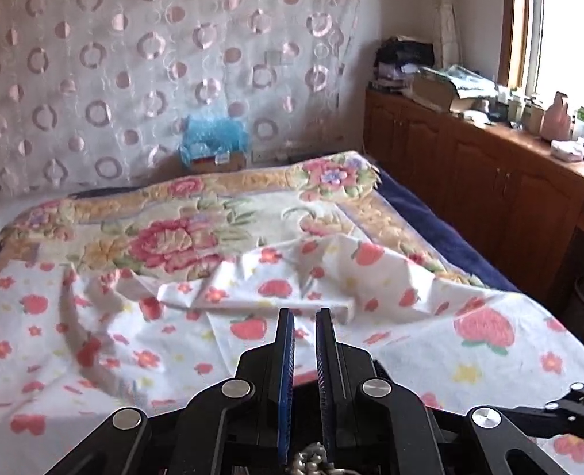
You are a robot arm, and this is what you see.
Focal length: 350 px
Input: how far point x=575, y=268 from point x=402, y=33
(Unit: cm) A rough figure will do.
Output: 175
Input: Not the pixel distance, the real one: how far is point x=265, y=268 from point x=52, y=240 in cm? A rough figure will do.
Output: 70
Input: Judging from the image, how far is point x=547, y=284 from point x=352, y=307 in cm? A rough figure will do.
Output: 98
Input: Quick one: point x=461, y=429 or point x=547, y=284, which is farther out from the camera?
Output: point x=547, y=284
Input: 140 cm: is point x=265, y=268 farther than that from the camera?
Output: nope
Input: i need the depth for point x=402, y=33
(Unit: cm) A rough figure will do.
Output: 196
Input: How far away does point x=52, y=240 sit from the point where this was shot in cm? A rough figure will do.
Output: 94
